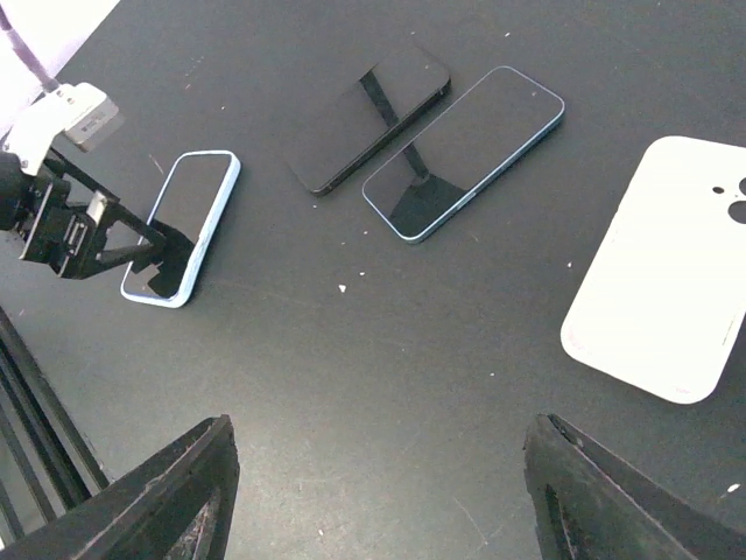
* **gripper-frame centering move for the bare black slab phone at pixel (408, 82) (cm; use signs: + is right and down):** (2.4, -5.5)
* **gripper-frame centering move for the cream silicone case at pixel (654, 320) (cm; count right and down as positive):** (15.2, 5.6)
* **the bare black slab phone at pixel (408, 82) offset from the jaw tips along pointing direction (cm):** 34.1
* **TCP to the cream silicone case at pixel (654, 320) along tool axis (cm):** 14.6
